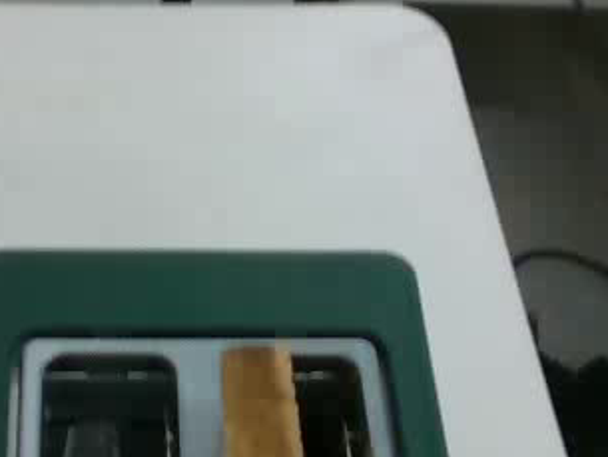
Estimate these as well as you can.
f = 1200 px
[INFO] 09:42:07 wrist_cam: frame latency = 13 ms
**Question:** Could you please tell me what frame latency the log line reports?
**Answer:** The log line reports a frame latency of 13 ms.

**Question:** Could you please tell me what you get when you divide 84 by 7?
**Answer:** The result is 12.

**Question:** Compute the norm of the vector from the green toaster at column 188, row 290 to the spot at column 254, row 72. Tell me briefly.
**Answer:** Just about 30.8 cm.

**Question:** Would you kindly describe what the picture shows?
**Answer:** The picture shows a slightly blurry view from above of a green toaster with a piece of bread in one of its slots, sitting on a white surface with rounded corners.

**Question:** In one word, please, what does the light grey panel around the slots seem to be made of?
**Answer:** Metal

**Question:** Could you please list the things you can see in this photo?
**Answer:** I can see a green toaster, a slice of bread, a white tabletop and a dark cable.

